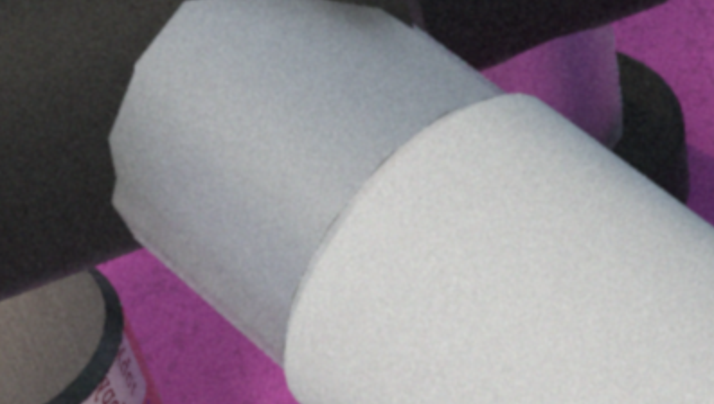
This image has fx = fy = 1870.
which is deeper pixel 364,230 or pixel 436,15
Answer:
Pixel 436,15
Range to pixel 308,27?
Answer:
30.1 cm
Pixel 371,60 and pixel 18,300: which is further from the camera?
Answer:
Pixel 18,300
